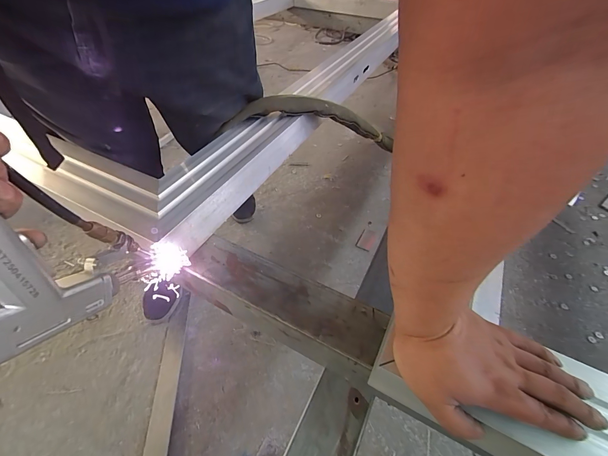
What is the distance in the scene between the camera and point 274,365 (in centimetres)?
75.8

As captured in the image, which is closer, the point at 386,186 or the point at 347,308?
the point at 347,308

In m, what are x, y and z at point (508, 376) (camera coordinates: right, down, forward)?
(0.176, 0.128, 0.250)

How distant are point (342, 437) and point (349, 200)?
889 millimetres

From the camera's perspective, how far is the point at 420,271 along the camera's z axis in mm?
207

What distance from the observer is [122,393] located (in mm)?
706

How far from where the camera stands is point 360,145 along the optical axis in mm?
1408

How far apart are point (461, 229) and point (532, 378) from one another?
0.634 ft

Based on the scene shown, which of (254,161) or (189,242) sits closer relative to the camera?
(189,242)

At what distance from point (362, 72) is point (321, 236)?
0.545 meters

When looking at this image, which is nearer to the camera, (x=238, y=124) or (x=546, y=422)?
(x=546, y=422)

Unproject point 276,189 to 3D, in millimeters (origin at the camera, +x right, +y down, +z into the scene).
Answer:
(-115, -163, 1225)

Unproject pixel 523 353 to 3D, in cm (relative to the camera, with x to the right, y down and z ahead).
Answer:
(20.7, 11.8, 27.4)

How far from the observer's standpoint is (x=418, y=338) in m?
0.261

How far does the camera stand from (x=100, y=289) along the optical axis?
0.898 ft

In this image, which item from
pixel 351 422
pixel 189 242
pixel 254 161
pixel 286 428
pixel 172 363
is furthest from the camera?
pixel 172 363

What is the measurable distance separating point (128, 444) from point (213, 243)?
1.757 ft

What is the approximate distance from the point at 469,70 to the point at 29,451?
994mm

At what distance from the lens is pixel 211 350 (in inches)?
30.52

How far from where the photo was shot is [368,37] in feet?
3.219

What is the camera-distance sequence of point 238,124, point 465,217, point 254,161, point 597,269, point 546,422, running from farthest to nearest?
point 597,269 > point 238,124 > point 254,161 > point 546,422 > point 465,217

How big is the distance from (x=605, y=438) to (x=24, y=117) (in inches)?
28.01

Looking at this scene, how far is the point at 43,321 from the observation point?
219 millimetres
